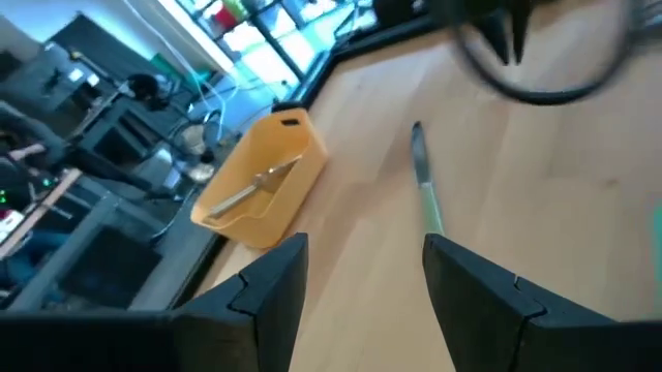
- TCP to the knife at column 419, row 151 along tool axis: 0.299 m
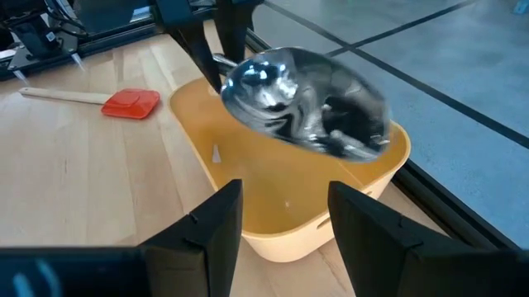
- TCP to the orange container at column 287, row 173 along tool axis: 0.160 m
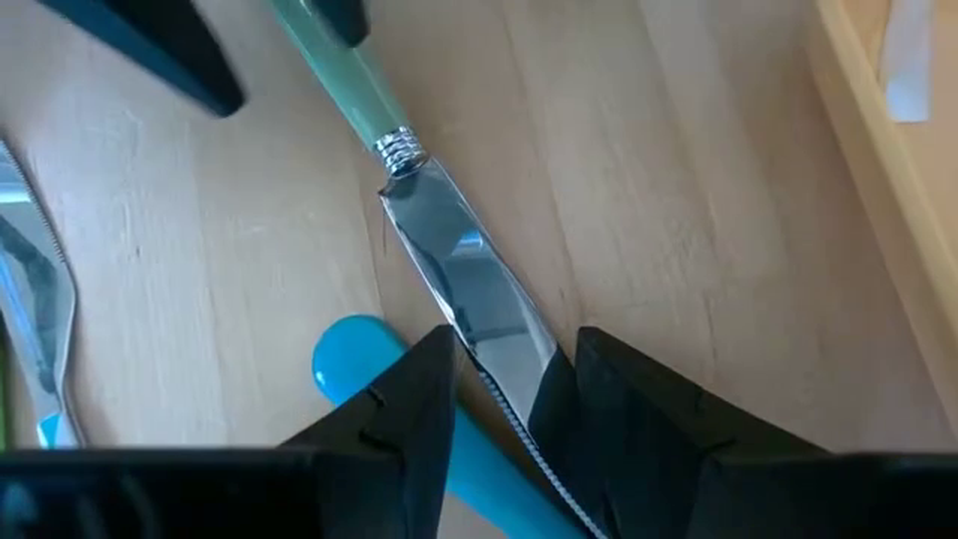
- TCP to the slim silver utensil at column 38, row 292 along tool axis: 0.031 m
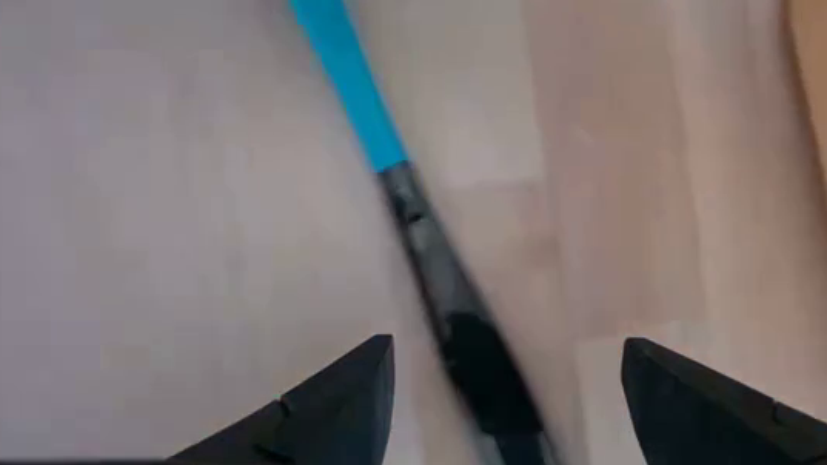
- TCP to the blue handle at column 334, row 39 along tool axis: 0.045 m
